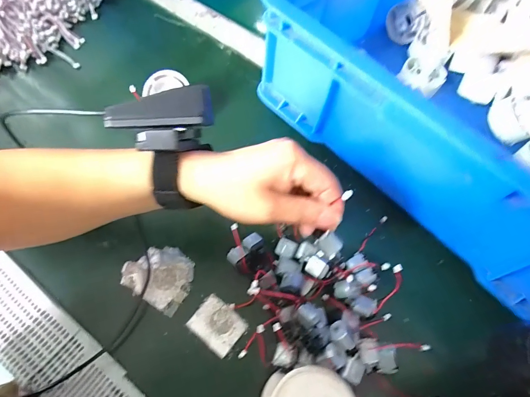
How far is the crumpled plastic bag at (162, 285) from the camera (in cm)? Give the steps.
Edge pixels: (125, 262), (183, 300)
Physical span: about 6.9 cm
Span in the image = sqrt((183 - 125)^2 + (300 - 262)^2) = 69 px
Focal length: about 330 px
Distance from the camera = focal length * physical span / span in the image = 330 * 6.9 / 69 = 33.0 cm
